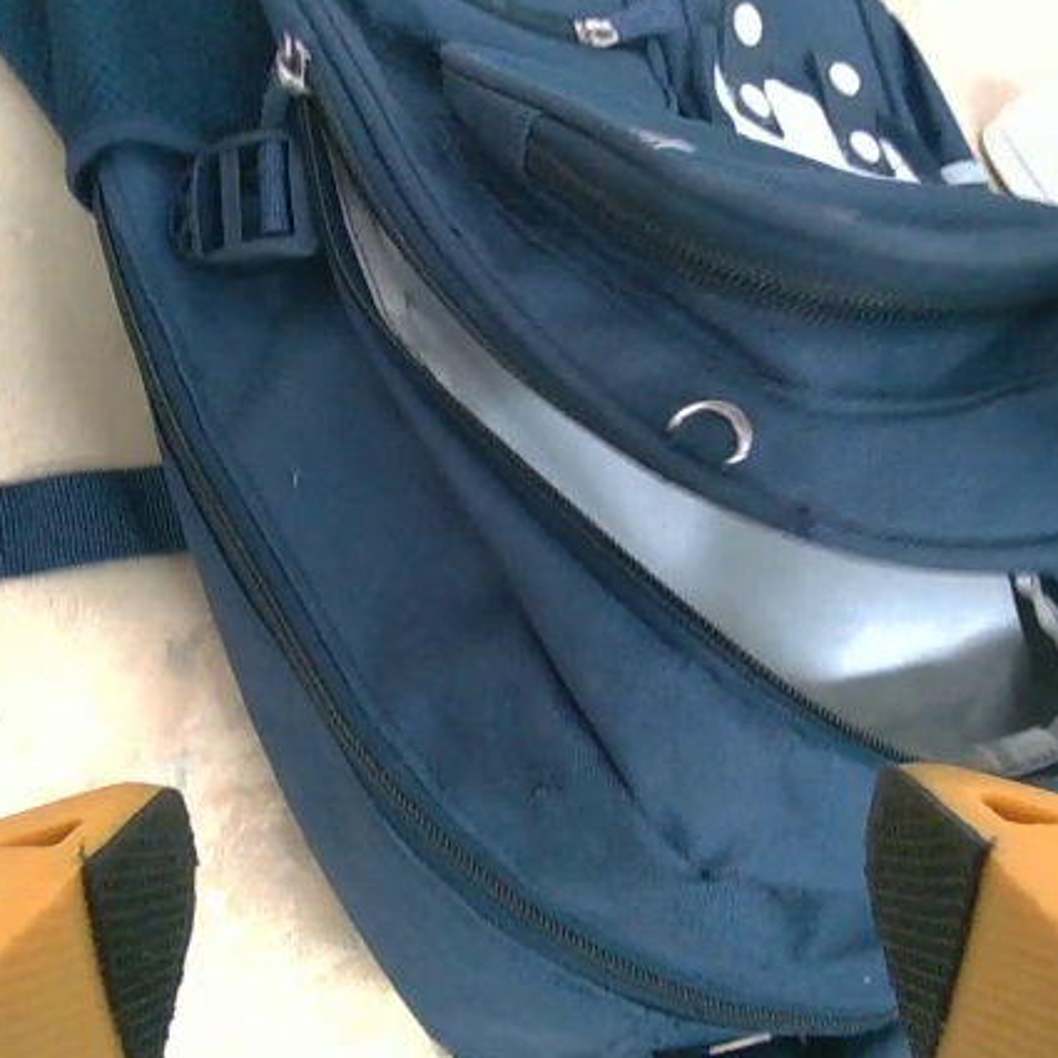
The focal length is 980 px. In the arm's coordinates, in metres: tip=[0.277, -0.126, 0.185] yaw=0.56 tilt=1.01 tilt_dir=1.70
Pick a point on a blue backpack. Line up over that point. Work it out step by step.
Blue backpack: at (663, 461)
Where the gripper would land: (126, 868)
Error right in the picture ≈ 0.058 m
Error up in the picture ≈ 0.070 m
Picture right, in the arm's axes = (cos(yaw), sin(yaw)) = (cos(0.56), sin(0.56)) = (0.847, 0.531)
Picture up, in the arm's axes = (-sin(yaw), cos(yaw)) = (-0.531, 0.847)
Move = error right × picture right + error up × picture up = 0.058 × (0.847, 0.531) + 0.070 × (-0.531, 0.847) = (0.012, 0.090) m
Goal = tip + move = (0.277, -0.126) + (0.012, 0.090) = (0.289, -0.036) m
Length of the move = √(0.012² + 0.090²) = 0.091 m
Lined up to begin with (within 0.02 m)? 0.091 ≥ 0.02, so no
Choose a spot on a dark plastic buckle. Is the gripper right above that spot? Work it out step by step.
Dark plastic buckle: at (242, 212)
Where the gripper would land: (126, 868)
Error right in the picture ≈ -0.013 m, ignoring height (the point only appears right of the landing spot because of the viewpoint)
Error up in the picture ≈ 0.131 m
Picture right, in the arm's axes = (cos(yaw), sin(yaw)) = (cos(0.56), sin(0.56)) = (0.847, 0.531)
Picture up, in the arm's axes = (-sin(yaw), cos(yaw)) = (-0.531, 0.847)
Move = error right × picture right + error up × picture up = -0.013 × (0.847, 0.531) + 0.131 × (-0.531, 0.847) = (-0.081, 0.104) m
Goal = tip + move = (0.277, -0.126) + (-0.081, 0.104) = (0.196, -0.022) m
Length of the move = √((-0.081)² + 0.104²) = 0.132 m
Lined up (within 0.02 m)? 0.132 ≥ 0.02, so no
